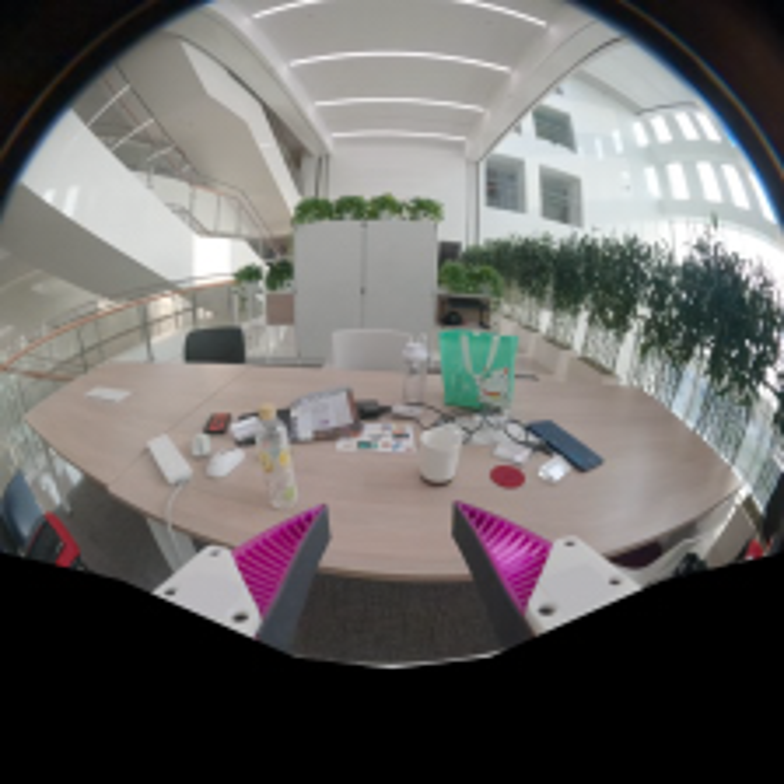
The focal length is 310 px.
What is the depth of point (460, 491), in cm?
64.7
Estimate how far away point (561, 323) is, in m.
3.666
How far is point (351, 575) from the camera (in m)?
0.454
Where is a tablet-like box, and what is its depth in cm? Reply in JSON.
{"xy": [323, 414], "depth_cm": 92.8}
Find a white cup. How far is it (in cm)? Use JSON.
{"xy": [439, 453], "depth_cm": 63.3}
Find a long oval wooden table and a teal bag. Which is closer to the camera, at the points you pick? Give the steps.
Long oval wooden table: at (351, 512), depth ≈ 58.4 cm
Teal bag: at (481, 365), depth ≈ 97.7 cm
Depths: 58.4 < 97.7
Answer: long oval wooden table
